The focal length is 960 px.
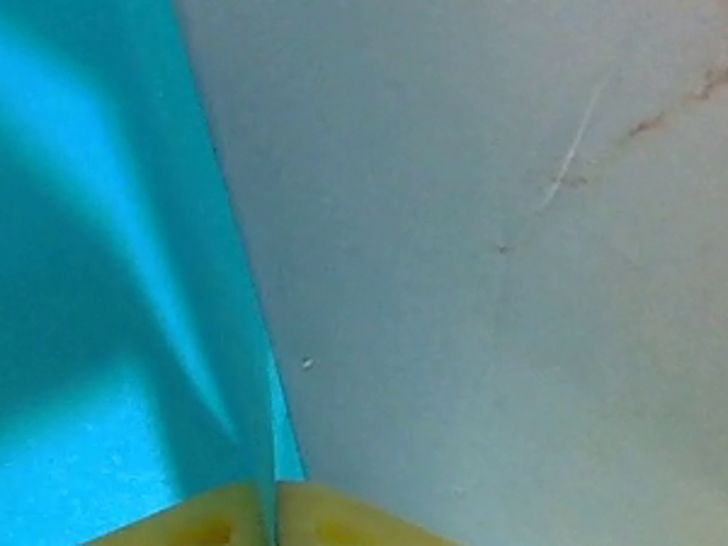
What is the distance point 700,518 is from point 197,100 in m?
0.08

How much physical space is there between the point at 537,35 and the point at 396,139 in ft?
0.07

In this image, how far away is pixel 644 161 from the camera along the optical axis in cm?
8.7

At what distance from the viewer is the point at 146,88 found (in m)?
0.12

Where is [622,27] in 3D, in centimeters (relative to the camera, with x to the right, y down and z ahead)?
(2.2, -2.1, 8.3)

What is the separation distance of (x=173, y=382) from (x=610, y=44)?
0.246ft

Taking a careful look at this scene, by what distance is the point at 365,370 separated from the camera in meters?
0.13

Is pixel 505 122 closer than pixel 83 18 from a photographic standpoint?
Yes

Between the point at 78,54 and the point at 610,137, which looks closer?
the point at 610,137

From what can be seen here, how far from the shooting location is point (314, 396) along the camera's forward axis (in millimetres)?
137

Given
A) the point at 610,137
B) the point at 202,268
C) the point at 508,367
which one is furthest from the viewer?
the point at 202,268

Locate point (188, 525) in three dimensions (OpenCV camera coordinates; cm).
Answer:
(-1.5, 2.1, 8.2)

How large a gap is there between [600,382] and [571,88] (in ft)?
0.10

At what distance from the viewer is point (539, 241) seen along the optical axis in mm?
98

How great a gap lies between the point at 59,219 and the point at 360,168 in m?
0.04

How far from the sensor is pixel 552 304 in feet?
0.33

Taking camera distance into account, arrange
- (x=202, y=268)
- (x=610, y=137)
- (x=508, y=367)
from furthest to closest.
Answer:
(x=202, y=268) > (x=508, y=367) > (x=610, y=137)

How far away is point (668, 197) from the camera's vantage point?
8.7cm

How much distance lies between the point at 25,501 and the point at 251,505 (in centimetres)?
6.8

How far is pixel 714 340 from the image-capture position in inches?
3.54

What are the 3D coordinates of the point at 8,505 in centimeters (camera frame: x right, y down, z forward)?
(-5.3, 3.5, 14.0)

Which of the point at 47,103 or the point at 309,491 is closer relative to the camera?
the point at 309,491

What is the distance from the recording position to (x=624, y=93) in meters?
0.09
